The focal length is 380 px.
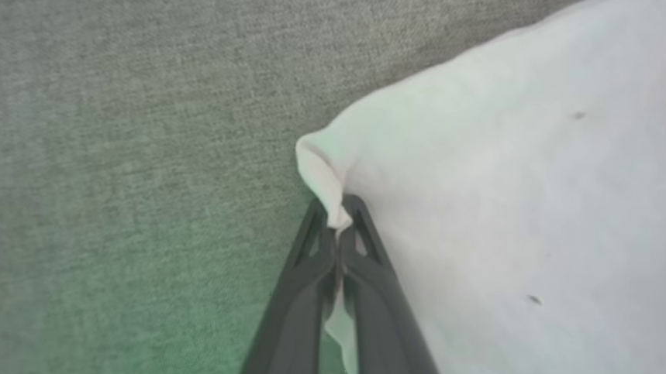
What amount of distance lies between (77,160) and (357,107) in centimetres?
6.7

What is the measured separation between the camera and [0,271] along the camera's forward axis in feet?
0.291

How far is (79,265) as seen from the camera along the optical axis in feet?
0.296

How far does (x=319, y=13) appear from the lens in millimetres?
94

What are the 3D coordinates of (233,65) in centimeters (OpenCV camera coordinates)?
(-2.4, -3.0, 9.2)

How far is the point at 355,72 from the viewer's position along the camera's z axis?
0.095 metres

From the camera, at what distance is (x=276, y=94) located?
9.3 centimetres

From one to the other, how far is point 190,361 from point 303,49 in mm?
80

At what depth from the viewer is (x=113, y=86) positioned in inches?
3.55

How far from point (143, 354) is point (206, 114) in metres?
0.059

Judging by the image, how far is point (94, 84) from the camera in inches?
3.54

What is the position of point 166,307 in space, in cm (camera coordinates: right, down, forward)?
(-3.9, 2.8, 9.2)

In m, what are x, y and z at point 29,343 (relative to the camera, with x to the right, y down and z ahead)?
(-0.070, 0.036, 0.089)

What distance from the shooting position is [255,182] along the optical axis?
0.304 ft

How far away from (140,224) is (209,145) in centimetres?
2.4

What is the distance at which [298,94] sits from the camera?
0.094 meters

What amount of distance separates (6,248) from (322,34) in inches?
3.55

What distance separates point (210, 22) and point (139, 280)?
64 mm
